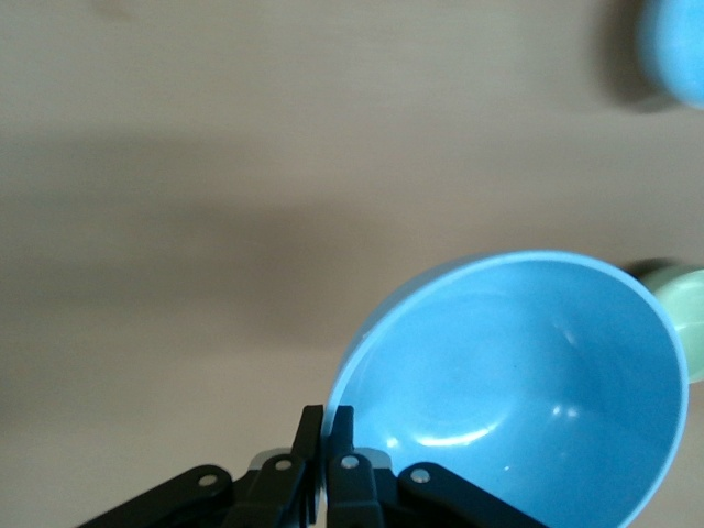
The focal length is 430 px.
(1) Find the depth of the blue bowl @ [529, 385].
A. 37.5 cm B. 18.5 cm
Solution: B. 18.5 cm
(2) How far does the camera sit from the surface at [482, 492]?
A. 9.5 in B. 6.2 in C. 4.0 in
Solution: C. 4.0 in
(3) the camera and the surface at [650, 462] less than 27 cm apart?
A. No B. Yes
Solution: B. Yes
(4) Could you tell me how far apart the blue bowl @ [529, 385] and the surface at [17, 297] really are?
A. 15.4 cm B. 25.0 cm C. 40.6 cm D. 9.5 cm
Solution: C. 40.6 cm
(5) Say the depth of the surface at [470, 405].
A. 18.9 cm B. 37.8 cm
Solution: A. 18.9 cm
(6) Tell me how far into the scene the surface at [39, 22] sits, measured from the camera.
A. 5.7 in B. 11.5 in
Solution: B. 11.5 in
